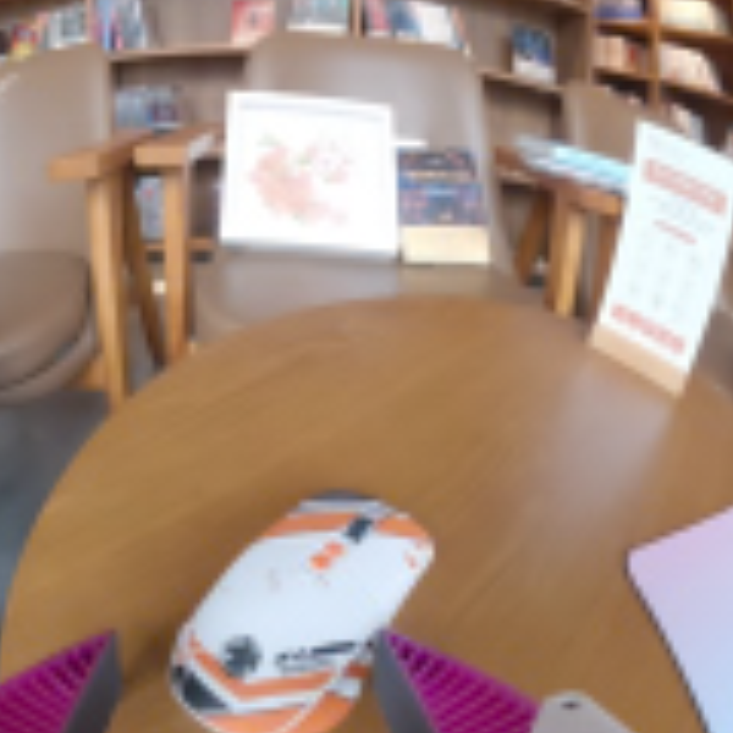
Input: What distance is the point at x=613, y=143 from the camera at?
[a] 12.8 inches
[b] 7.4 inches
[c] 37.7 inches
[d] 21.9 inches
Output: [c]
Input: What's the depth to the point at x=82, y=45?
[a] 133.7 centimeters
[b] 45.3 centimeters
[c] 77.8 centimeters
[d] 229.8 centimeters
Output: [c]
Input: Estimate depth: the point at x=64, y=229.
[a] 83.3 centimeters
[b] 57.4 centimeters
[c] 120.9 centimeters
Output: [a]
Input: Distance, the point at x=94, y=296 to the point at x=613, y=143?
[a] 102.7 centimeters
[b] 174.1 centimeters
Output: [a]
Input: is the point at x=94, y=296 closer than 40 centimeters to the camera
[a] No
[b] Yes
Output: [a]
